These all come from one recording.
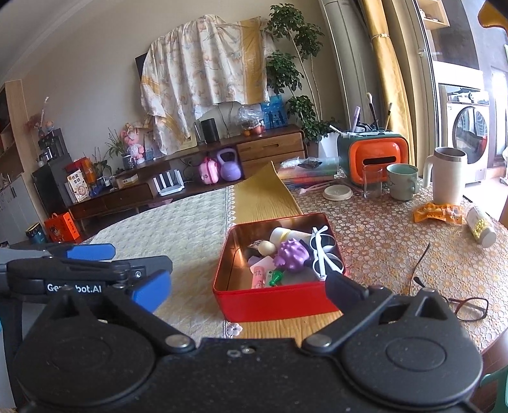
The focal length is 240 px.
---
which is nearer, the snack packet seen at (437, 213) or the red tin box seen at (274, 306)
red tin box
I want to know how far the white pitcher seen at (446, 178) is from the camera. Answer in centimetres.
39.8
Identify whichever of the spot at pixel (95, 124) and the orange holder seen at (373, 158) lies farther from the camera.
spot at pixel (95, 124)
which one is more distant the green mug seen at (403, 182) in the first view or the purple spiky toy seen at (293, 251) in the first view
green mug
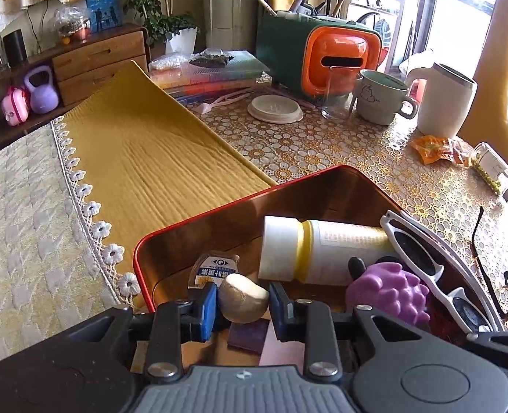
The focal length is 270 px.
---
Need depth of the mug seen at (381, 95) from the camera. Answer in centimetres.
37.0
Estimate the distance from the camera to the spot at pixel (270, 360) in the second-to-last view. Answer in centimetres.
4.9
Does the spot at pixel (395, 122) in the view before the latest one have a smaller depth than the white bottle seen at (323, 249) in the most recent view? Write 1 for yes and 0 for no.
0
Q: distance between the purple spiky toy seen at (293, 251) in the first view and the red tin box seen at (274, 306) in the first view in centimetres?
8.2
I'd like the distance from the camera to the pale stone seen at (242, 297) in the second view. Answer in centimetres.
13.3
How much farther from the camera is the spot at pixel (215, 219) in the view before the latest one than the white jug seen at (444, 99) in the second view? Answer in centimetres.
29.7
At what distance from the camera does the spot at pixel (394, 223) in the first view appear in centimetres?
44.7
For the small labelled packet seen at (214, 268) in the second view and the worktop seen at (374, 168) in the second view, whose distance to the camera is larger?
worktop
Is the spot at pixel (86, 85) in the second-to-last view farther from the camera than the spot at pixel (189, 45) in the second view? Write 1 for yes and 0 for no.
1
